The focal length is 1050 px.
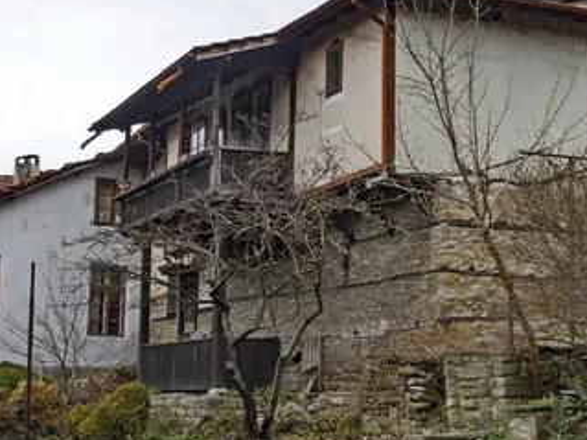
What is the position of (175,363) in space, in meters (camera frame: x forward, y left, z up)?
(20.13, 2.26, -2.76)

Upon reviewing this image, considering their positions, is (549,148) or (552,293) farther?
(549,148)

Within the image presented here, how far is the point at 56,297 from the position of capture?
27.2m

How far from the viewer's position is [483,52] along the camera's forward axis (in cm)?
1734

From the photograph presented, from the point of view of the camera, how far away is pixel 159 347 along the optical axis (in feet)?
68.6

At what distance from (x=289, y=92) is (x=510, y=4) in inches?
171

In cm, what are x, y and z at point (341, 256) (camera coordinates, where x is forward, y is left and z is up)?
(1848, -84, -65)

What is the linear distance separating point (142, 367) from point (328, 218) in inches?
251

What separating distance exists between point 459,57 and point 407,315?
421cm

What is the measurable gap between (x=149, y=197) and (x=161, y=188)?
0.59 metres

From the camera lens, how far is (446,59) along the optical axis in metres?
17.1

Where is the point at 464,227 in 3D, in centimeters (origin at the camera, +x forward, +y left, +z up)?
(1667, -273, -12)

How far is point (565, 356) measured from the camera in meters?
13.6

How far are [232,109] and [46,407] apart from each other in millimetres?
7013

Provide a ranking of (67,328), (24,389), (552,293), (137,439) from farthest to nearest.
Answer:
(67,328) → (24,389) → (137,439) → (552,293)

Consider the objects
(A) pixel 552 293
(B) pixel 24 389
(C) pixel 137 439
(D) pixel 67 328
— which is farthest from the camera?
(D) pixel 67 328

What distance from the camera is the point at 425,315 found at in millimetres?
16374

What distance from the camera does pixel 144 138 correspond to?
1014 inches

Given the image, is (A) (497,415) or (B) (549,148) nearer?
(A) (497,415)

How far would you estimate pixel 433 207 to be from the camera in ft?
54.7

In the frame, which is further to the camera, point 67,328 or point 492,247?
point 67,328

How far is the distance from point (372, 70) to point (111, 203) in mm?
12765

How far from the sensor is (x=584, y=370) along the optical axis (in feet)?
44.0
